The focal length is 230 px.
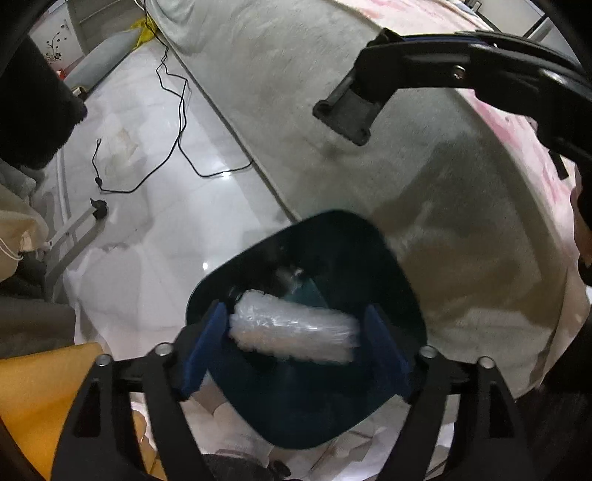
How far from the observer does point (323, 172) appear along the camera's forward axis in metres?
0.256

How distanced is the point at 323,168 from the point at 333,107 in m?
0.195

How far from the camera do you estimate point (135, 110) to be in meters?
0.502

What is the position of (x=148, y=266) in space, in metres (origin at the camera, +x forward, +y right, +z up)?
(0.435, -0.327, -0.048)

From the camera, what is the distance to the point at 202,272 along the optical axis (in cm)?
45.6

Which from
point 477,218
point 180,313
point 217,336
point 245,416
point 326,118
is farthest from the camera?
point 180,313

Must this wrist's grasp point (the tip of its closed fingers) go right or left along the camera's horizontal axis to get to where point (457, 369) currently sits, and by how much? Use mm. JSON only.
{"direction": "right", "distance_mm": 61}

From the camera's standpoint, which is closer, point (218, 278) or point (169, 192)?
point (218, 278)

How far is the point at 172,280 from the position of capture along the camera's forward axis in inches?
17.31

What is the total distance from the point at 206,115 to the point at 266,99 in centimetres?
38.2

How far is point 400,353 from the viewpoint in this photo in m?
0.071

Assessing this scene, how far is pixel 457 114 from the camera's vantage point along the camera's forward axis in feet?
0.380

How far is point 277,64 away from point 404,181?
0.657 ft

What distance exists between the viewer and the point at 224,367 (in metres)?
0.179

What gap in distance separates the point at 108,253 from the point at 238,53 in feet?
1.677

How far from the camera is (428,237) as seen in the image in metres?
0.178

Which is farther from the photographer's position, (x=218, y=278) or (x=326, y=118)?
(x=218, y=278)

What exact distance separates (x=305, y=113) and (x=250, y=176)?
1.055 ft

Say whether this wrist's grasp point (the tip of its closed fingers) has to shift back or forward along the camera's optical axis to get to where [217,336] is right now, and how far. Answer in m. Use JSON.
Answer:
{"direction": "back", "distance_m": 0.035}

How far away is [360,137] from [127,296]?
552mm

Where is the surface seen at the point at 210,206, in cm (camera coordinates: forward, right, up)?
(48.8, -19.0, 8.9)

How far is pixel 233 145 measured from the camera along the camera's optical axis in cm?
52.8

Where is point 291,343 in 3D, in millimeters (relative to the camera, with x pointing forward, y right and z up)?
(102, -2, -47)

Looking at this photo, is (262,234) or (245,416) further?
(262,234)

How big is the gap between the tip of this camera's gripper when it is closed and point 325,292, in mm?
348

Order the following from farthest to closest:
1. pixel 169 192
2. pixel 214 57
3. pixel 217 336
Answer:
pixel 169 192, pixel 214 57, pixel 217 336

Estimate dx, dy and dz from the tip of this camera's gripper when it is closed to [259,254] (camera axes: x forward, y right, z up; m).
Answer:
(0.070, -0.031, 0.027)
